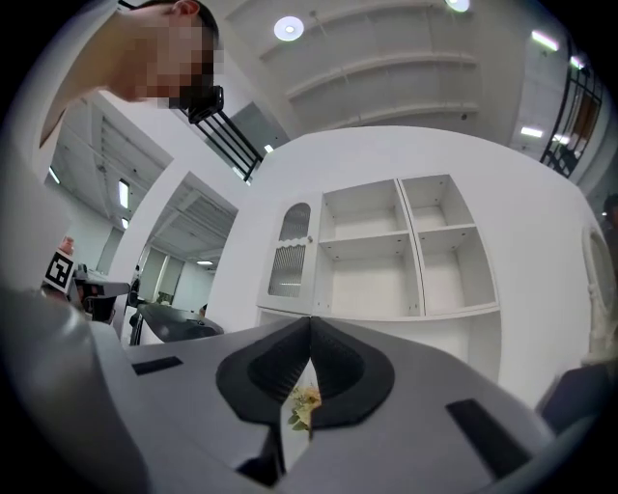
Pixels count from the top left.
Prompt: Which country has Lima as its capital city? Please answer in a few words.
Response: Peru

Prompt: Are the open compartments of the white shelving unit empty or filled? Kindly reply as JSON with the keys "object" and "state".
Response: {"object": "open compartments of the white shelving unit", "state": "empty"}

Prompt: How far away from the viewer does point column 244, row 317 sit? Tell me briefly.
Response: That's 97.3 cm.

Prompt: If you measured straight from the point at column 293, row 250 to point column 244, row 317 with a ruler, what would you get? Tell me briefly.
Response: Straight line: 71.1 cm.

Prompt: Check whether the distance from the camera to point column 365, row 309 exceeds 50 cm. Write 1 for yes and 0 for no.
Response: 1

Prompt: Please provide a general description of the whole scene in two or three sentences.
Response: A gripper with dark inner pads occupies the foreground, with a light-coloured item bearing a yellow and green pattern visible between them. Behind it stands a white shelving unit against a white wall, beneath a high ceiling with lights. A person whose face is pixelated appears at the upper left, and further room areas are visible through openings on the left.

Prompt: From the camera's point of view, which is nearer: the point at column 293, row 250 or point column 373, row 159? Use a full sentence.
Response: It looks like the point at column 293, row 250 is nearer.

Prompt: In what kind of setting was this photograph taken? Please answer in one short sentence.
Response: It was taken indoors, in a bright room with white walls and a high ceiling.

